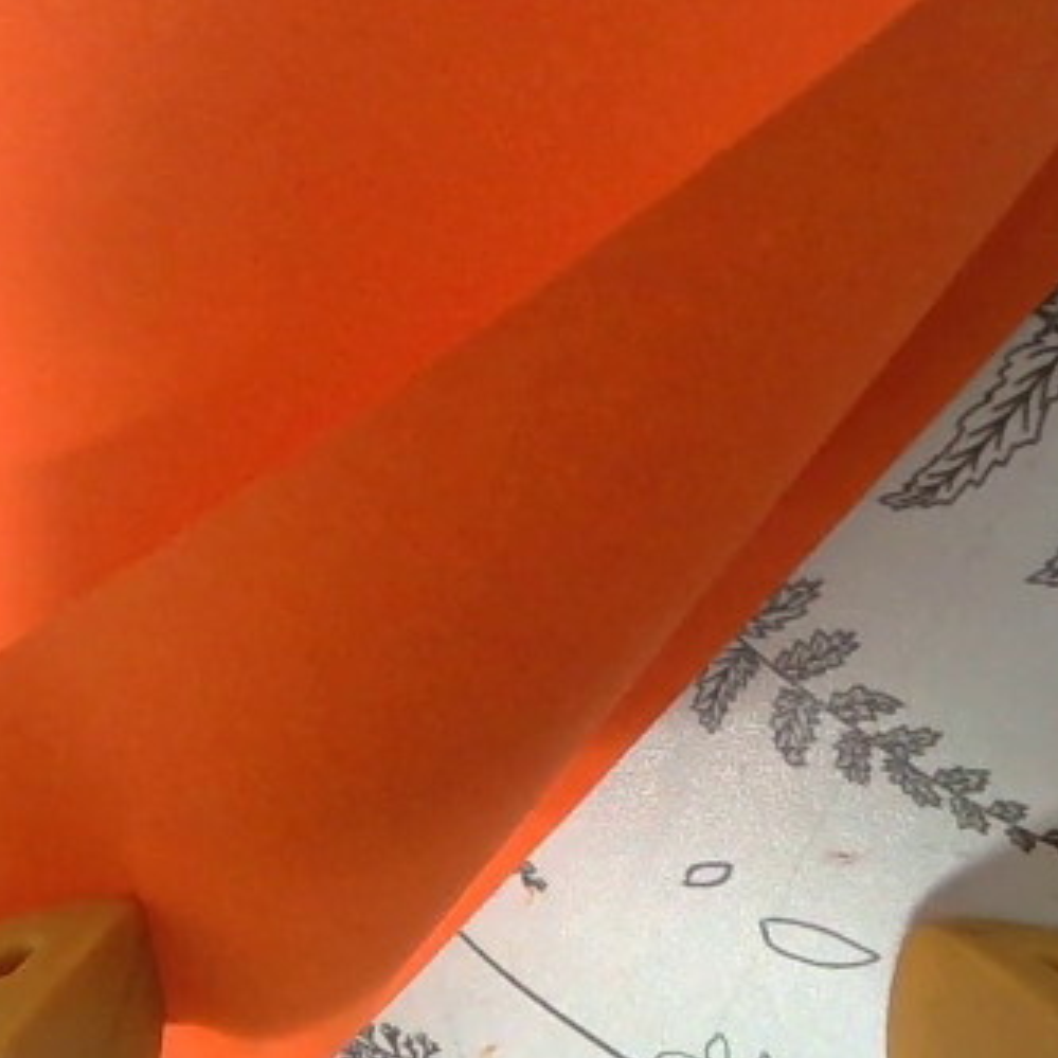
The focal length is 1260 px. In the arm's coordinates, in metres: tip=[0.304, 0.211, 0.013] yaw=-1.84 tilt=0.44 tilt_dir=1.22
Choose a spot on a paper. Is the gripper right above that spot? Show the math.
Paper: pixel (389, 417)
Going straight down, the gripper lands at: (585, 894)
Error right in the image ≈ -0.009 m
Error up in the image ≈ 0.043 m
Image right, in the arm's axes = (cos(yaw), sin(yaw)) = (cos(-1.84), sin(-1.84)) = (-0.266, -0.964)
Image up, in the arm's axes = (-sin(yaw), cos(yaw)) = (0.964, -0.266)
Move = error right × image right + error up × image up = -0.009 × (-0.266, -0.964) + 0.043 × (0.964, -0.266) = (0.044, -0.003) m
Target = tip + move = (0.304, 0.211) + (0.044, -0.003) = (0.348, 0.208) m
Distance to move = √(0.044² + (-0.003)²) = 0.044 m
Lined up (within 0.02 m)? 0.044 ≥ 0.02, so no
